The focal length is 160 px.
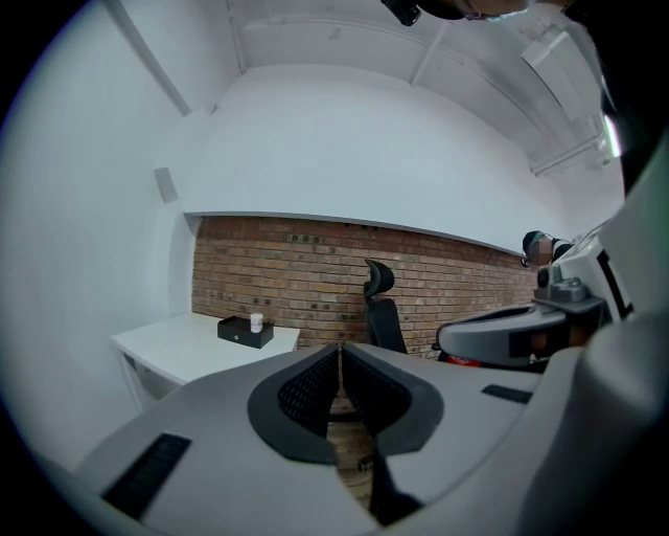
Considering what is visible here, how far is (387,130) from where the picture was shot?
0.892 metres

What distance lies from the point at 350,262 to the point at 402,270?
36.4cm

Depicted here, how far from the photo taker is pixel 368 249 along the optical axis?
100.1 cm

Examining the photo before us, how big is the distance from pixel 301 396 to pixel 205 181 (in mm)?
1235

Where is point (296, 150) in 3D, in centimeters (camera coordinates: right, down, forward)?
(-24.4, -70.9, 83.0)

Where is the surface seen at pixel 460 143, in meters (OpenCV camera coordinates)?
(1.088, -1.066, 0.959)

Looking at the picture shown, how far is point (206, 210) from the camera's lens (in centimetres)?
77.0

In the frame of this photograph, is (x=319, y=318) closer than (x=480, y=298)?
Yes

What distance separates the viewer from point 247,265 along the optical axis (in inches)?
36.32

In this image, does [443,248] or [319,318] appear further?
[443,248]

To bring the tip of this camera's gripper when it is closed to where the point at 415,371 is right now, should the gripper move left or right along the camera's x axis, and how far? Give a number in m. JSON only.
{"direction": "right", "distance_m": 0.029}

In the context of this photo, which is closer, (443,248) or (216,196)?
(216,196)

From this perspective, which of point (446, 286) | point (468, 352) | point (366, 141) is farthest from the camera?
point (446, 286)

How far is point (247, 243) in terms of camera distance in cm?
93.0

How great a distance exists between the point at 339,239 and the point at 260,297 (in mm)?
614

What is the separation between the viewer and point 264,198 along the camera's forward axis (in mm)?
806

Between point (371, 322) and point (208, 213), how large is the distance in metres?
1.080

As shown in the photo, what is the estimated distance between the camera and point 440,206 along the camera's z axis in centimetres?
90.8

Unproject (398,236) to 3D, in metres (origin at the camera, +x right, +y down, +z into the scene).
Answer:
(0.428, -0.202, 1.027)

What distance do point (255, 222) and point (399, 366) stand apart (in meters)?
1.086

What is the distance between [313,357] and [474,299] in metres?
1.549

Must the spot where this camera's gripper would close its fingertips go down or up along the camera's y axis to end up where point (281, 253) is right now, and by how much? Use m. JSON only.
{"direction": "up", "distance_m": 0.126}

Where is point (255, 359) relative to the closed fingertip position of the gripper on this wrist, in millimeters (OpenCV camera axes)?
(-321, 313, 413)

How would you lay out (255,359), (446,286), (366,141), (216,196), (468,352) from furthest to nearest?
1. (446,286)
2. (366,141)
3. (216,196)
4. (255,359)
5. (468,352)

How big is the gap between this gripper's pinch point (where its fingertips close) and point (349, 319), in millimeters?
901

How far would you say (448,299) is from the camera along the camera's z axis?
1.040m

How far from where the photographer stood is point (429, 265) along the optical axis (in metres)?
1.038
